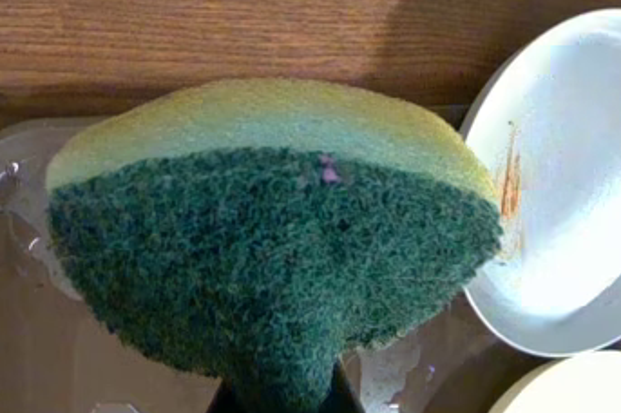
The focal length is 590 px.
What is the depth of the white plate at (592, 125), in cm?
33.0
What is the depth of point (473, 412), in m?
0.33
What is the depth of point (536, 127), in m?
0.32
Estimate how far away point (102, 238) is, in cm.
7.4
